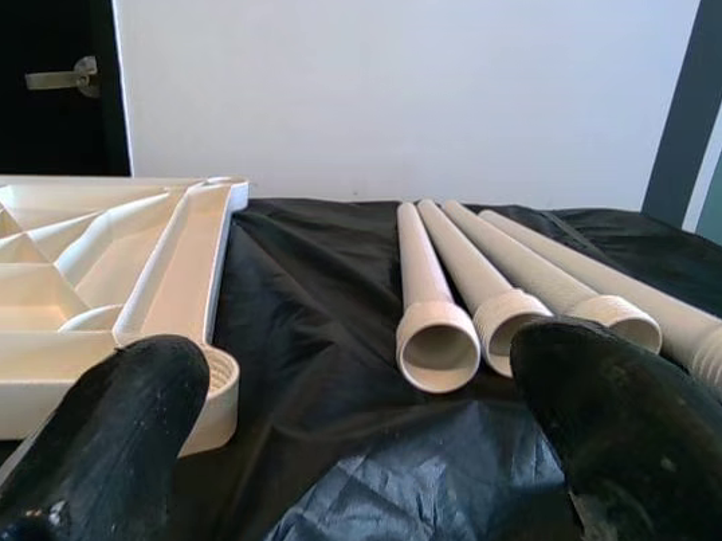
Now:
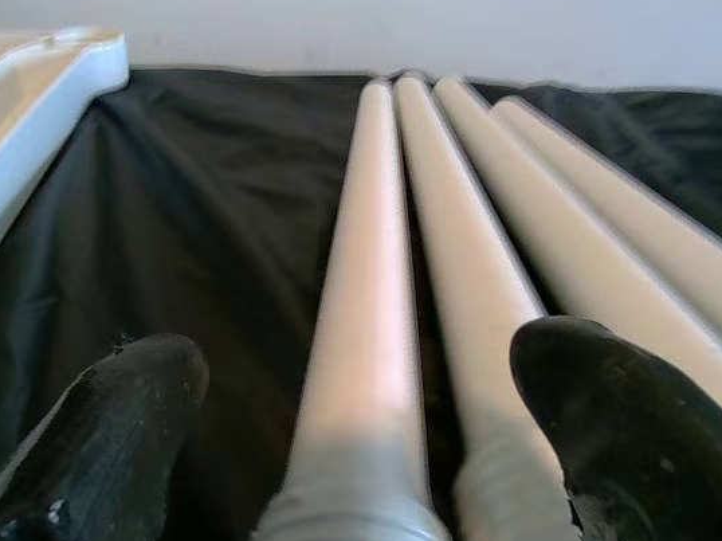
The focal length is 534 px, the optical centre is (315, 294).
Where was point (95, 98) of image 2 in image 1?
[233, 213]
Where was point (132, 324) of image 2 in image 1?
[315, 291]
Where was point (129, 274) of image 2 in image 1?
[304, 278]
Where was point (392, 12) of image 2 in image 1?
[410, 163]
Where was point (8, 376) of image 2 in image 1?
[278, 300]
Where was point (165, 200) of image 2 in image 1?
[304, 255]
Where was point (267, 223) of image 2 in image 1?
[359, 264]
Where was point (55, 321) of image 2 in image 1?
[285, 287]
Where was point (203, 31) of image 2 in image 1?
[288, 176]
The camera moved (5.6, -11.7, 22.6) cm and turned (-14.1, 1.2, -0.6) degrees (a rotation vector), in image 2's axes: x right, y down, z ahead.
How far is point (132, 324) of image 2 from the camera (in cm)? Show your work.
Same point in image 1: (315, 291)
Lens distortion: small
With the camera's turn undone = (315, 291) rotated by (14.1, -1.2, 0.6) degrees = (304, 157)
Disparity in x = 304 - 132 = 172 px
Pixels from centre = 304 - 315 = -11 px
Depth = (focal length · move right - pixels from centre · move ahead) / disparity = (534 · 5.6 - (-11) · 22.6) / 172 = (2990.4 - (-248.6)) / 172 = 3239 / 172 = 18.8 cm
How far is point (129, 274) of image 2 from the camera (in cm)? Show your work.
Same point in image 1: (304, 278)
Lens distortion: small
With the camera's turn undone = (304, 278) rotated by (14.1, -1.2, 0.6) degrees = (293, 142)
Disparity in x = 293 - 129 = 164 px
Pixels from centre = 293 - 315 = -22 px
Depth = (focal length · move right - pixels from centre · move ahead) / disparity = (534 · 5.6 - (-22) · 22.6) / 164 = (2990.4 - (-497.2)) / 164 = 3487.6 / 164 = 21.3 cm
